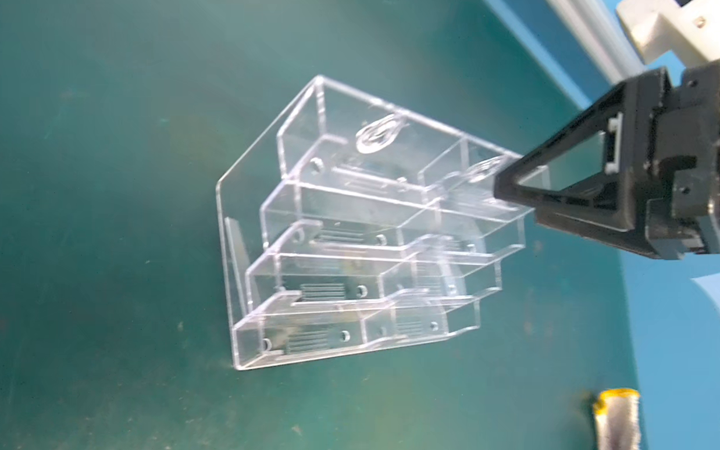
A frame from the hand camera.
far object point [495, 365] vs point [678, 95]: point [495, 365]
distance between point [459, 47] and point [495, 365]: 0.315m
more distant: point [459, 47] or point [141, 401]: point [459, 47]
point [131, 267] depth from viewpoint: 0.177m
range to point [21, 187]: 0.155m
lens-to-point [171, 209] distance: 0.198m
